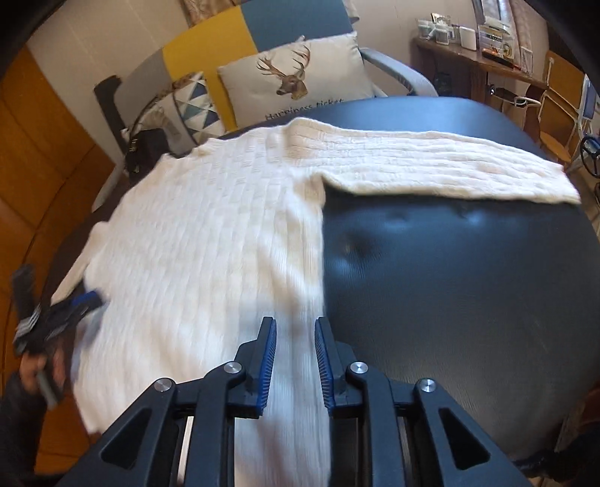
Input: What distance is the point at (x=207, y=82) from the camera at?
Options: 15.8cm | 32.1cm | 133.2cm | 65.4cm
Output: 65.4cm
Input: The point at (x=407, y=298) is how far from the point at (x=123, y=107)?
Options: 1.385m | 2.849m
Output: 1.385m
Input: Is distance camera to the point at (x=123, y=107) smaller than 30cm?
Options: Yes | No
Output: No
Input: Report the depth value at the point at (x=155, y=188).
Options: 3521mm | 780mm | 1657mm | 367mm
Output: 367mm
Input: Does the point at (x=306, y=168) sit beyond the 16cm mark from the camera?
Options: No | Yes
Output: Yes
